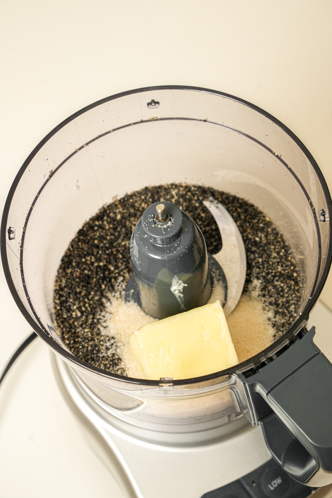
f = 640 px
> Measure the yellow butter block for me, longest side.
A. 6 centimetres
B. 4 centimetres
A.
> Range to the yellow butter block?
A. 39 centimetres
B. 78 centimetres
A.
